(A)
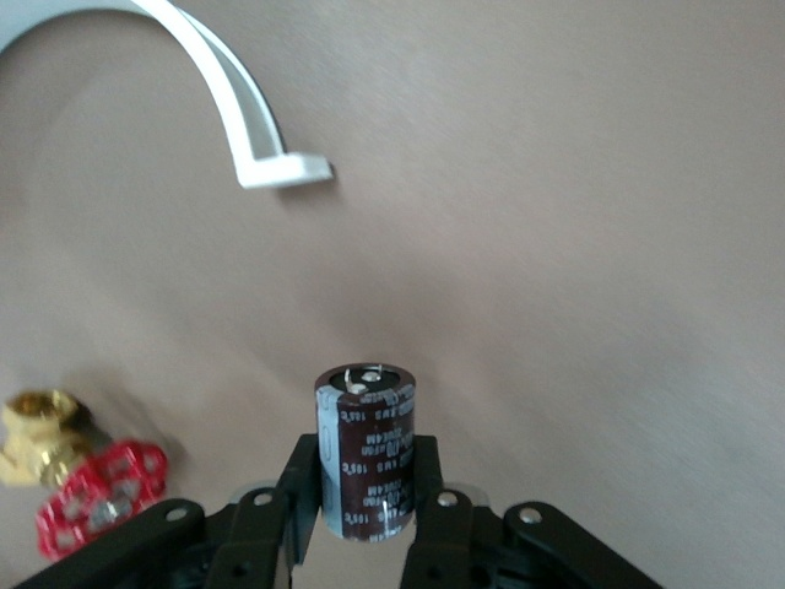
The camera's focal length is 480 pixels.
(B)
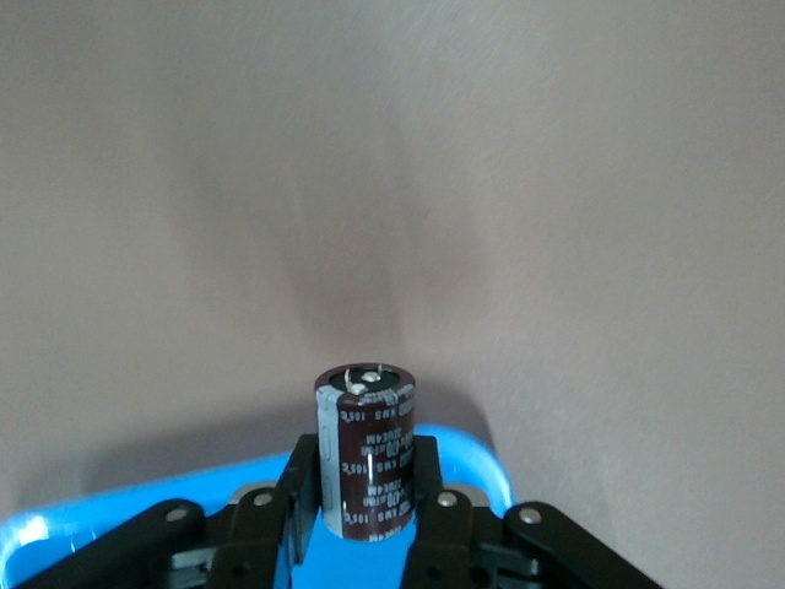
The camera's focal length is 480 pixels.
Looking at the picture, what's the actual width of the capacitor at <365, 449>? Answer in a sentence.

The width of the capacitor at <365, 449> is 0.028 m.

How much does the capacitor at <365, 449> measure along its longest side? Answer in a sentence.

The estimate for the length of the capacitor at <365, 449> is 0.053 m.

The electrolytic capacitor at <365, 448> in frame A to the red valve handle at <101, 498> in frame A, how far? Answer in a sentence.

The distance of the electrolytic capacitor at <365, 448> in frame A from the red valve handle at <101, 498> in frame A is about 0.122 m.

